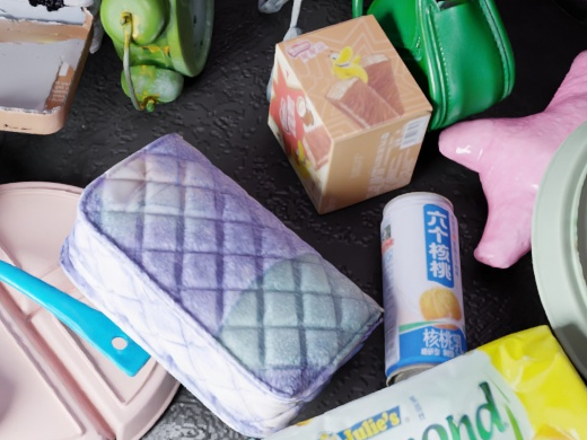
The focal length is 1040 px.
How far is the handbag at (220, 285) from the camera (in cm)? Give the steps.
Edge pixels: (95, 178), (325, 385)
True size ~ 20.0 cm
Size in pixels = sqrt((325 - 95)**2 + (385 - 178)**2) = 309 px
Distance = focal length * true size / size in pixels = 1040 * 20.0 / 309 = 67.3 cm
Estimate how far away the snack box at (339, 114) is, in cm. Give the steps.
Edge pixels: (303, 33), (392, 191)
True size ~ 13.1 cm
Size in pixels = sqrt((392 - 303)**2 + (191 - 33)**2) = 181 px
Distance = focal length * true size / size in pixels = 1040 * 13.1 / 181 = 75.3 cm
